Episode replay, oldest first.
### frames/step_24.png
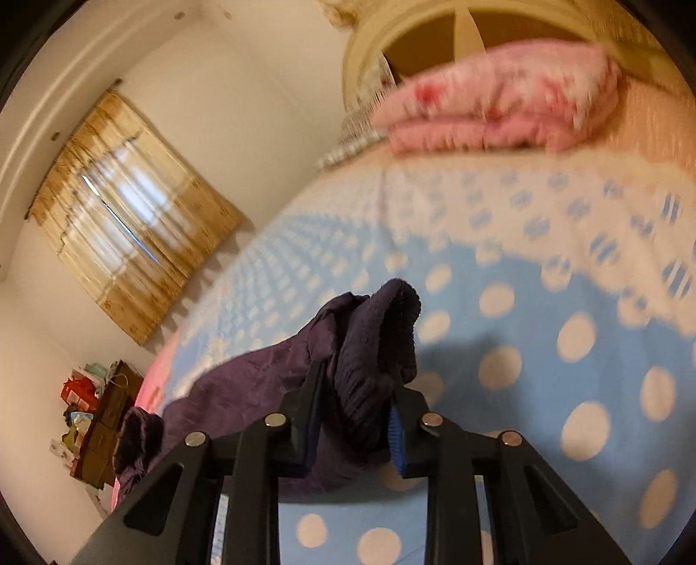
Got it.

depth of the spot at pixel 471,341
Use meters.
0.202
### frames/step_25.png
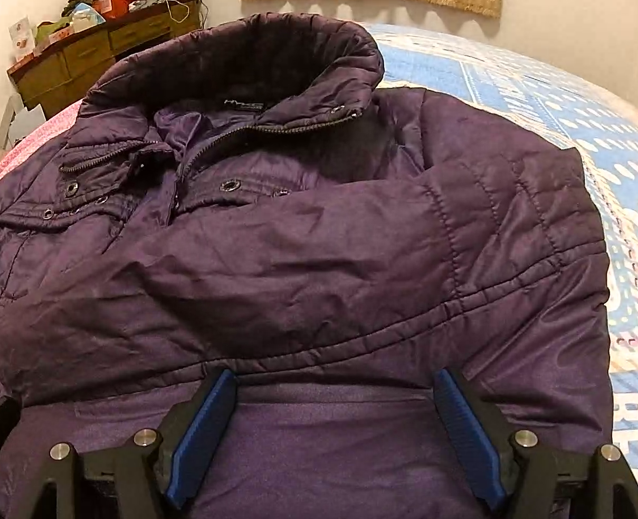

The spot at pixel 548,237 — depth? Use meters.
0.110
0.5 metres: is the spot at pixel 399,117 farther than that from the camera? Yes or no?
no
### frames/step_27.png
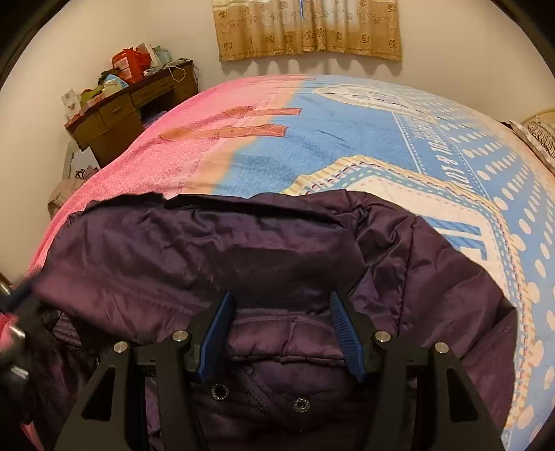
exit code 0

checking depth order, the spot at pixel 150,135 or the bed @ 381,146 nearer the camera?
bed @ 381,146
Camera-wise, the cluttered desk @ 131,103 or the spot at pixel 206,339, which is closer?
spot at pixel 206,339
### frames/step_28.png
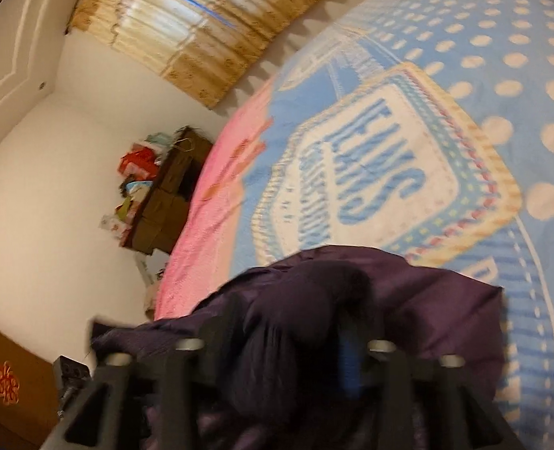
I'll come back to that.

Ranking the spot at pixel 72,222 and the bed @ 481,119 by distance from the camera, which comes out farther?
spot at pixel 72,222
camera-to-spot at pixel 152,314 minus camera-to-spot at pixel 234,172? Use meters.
1.034
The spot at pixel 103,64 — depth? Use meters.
1.572
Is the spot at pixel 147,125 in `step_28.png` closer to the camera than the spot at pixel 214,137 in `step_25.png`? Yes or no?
no
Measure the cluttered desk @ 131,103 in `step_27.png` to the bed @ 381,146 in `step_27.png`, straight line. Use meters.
1.567
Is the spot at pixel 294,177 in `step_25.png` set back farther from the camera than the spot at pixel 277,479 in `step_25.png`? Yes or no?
yes
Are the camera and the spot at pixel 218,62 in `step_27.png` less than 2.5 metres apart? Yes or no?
yes
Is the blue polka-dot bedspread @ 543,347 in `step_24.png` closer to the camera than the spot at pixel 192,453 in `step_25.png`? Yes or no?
no
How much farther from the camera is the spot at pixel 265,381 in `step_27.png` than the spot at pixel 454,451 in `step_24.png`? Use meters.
0.030
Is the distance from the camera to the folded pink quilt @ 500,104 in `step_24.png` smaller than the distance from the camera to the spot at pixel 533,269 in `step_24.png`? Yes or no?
no
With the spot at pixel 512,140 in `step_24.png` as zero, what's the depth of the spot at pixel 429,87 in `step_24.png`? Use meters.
0.076
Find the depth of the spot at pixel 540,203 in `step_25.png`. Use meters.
0.117
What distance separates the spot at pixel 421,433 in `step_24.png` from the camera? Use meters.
0.074
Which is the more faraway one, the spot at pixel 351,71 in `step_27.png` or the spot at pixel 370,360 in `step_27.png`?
spot at pixel 351,71 in `step_27.png`
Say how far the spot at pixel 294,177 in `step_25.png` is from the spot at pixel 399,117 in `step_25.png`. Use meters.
0.084
